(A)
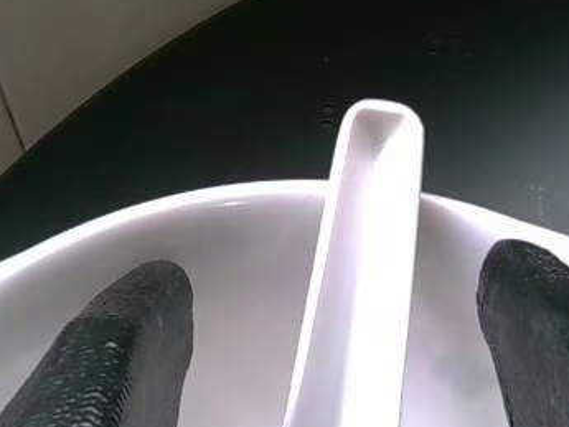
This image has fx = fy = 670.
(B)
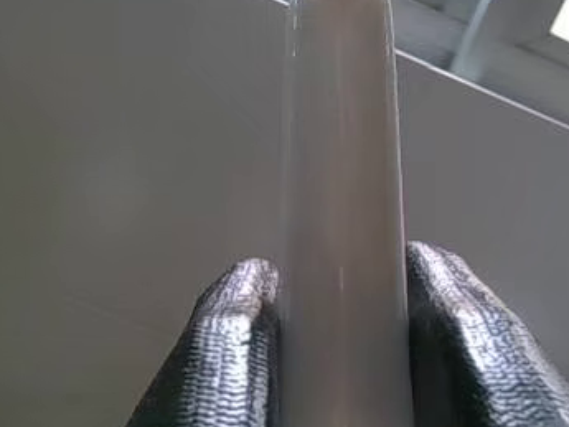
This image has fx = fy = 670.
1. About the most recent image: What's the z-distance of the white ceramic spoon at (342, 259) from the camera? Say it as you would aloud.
Four inches.
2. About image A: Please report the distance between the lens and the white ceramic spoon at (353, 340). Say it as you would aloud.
Four inches.
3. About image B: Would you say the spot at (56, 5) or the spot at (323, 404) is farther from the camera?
The spot at (56, 5).
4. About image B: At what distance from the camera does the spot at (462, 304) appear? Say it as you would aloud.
Three inches.
